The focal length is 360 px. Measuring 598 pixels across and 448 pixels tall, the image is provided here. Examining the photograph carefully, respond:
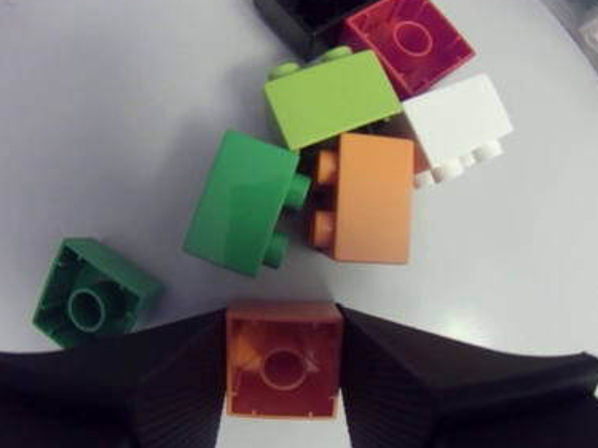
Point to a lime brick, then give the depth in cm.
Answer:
[332,96], 8.6 cm

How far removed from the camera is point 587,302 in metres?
0.124

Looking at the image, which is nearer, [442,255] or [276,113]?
[276,113]

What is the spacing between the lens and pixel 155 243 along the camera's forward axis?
11.4cm

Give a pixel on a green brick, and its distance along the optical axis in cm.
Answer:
(244, 201), 8.5 cm

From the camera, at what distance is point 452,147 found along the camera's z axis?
0.290 ft

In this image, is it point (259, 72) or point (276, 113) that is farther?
point (259, 72)

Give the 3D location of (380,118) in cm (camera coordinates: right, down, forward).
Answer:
(2.1, -2.7, 8.8)

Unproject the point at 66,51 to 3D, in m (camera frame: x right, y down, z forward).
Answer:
(-0.094, -0.070, 0.112)

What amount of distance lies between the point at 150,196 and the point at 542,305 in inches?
6.15

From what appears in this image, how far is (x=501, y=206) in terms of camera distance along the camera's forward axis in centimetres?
12.1

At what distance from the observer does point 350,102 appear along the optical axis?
8.7 centimetres

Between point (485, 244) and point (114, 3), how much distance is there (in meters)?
0.173

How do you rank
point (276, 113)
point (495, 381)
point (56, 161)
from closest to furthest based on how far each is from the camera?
point (495, 381), point (276, 113), point (56, 161)

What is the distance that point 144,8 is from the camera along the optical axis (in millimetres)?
114

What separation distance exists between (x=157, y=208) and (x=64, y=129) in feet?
0.165

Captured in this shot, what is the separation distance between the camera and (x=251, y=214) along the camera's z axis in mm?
85

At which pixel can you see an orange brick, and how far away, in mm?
(283, 362), 90 mm

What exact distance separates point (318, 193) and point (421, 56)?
55 millimetres

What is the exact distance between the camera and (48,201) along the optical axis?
4.39 inches
